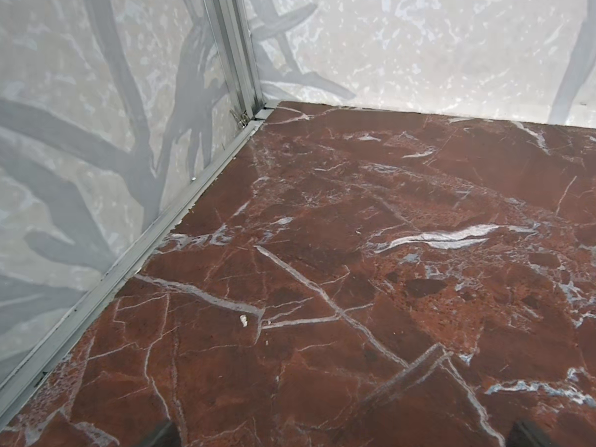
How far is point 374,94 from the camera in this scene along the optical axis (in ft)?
1.415

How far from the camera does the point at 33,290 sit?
0.290 metres

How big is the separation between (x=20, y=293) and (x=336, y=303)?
9.49 inches

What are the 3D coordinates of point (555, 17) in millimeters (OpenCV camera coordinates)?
(258, -192, 313)

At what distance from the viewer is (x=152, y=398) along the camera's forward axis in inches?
7.62

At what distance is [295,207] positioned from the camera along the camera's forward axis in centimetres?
29.3

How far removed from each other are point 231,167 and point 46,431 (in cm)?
23.2

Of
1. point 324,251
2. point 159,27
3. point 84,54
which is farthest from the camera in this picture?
point 159,27

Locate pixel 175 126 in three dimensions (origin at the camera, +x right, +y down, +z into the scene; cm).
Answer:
(-13.1, -9.8, 40.2)

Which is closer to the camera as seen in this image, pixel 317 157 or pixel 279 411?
pixel 279 411

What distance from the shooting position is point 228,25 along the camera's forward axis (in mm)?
428

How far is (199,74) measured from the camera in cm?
42.2

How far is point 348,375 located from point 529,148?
28.0cm

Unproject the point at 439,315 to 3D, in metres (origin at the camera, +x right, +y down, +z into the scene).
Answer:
(0.090, 0.054, 0.198)

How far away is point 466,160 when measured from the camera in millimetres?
307

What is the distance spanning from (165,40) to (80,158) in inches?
5.75

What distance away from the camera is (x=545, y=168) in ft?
0.922

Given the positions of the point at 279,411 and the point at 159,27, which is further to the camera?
the point at 159,27

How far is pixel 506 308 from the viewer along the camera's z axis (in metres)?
0.193

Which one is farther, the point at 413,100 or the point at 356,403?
the point at 413,100

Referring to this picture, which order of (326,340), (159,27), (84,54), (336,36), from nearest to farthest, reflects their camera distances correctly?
1. (326,340)
2. (84,54)
3. (159,27)
4. (336,36)

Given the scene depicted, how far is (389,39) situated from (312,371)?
1.165 ft

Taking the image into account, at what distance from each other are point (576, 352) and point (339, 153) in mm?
250
